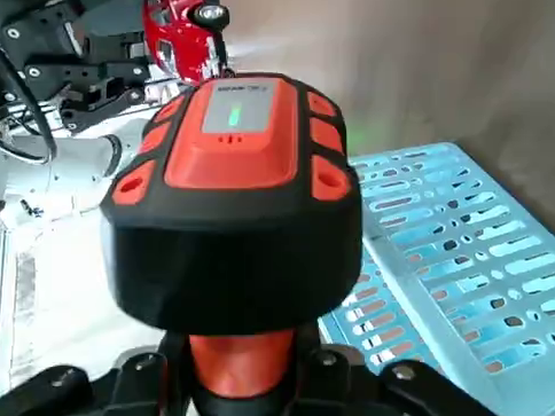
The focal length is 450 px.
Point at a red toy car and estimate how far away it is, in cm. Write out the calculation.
Position in the image: (185, 23)
Edge pixels: (147, 42), (228, 21)
Span in the image = sqrt((228 - 147)**2 + (42 - 21)**2) = 84 px
Actual span ~ 5.7 cm
Depth = focal length * actual span / span in the image = 450 * 5.7 / 84 = 30.5 cm
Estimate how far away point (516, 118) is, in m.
0.400
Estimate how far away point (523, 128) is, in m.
0.395
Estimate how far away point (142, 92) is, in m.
0.339
